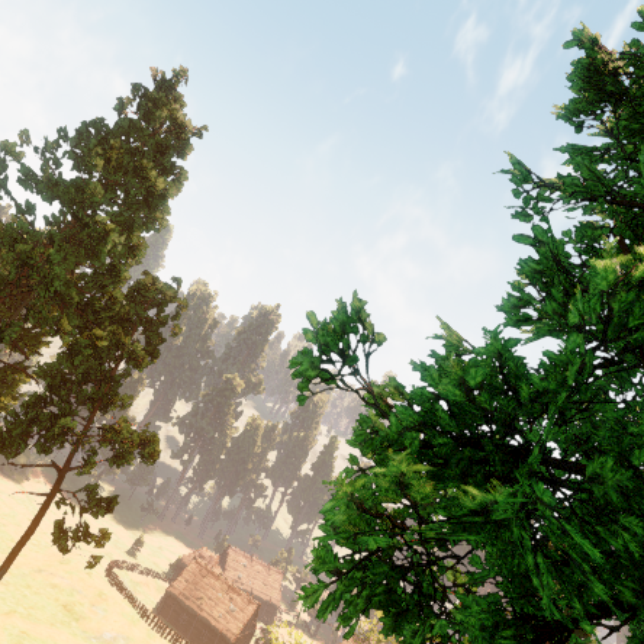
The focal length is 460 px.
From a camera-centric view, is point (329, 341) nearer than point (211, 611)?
Yes

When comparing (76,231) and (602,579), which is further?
(76,231)

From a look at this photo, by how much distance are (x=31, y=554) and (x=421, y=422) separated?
75241 millimetres

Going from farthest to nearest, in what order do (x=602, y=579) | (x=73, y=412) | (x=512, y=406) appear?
1. (x=73, y=412)
2. (x=602, y=579)
3. (x=512, y=406)

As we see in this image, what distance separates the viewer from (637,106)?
715 cm

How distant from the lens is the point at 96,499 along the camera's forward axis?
108ft

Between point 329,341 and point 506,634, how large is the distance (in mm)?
3025

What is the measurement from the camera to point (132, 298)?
3528cm

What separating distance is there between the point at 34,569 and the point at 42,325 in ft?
147

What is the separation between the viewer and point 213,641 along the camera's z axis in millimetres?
68285

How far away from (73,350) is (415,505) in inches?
1321

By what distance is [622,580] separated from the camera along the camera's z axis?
462 cm

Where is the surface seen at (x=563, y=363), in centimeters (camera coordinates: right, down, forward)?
(147, 23, 306)

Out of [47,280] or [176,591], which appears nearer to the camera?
[47,280]

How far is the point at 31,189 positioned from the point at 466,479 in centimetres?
3478

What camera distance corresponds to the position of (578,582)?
14.9 feet

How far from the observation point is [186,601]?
70.7 m

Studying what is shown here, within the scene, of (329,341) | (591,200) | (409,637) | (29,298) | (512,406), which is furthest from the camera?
(29,298)

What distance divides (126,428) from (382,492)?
35.0m

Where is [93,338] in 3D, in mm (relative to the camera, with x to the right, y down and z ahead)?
(-14903, 967, 29095)

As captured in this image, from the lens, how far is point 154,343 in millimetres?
36273

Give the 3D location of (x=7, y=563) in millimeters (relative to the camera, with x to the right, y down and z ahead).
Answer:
(-21305, 16094, 31304)

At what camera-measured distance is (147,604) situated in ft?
236
